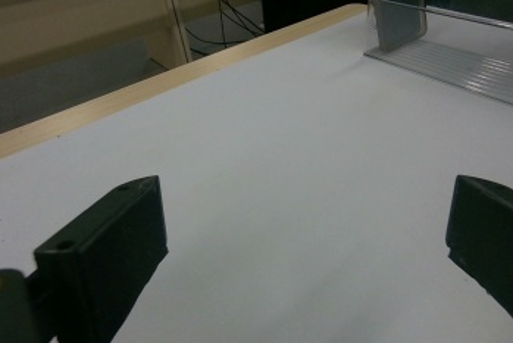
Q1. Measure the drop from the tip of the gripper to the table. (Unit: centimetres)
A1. 10.8

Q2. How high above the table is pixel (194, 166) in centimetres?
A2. 0.0

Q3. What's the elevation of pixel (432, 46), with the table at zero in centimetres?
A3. 2.6

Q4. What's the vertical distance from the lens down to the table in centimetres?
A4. 19.0

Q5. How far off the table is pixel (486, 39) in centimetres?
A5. 5.0

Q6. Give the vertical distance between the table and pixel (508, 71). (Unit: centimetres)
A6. 2.3

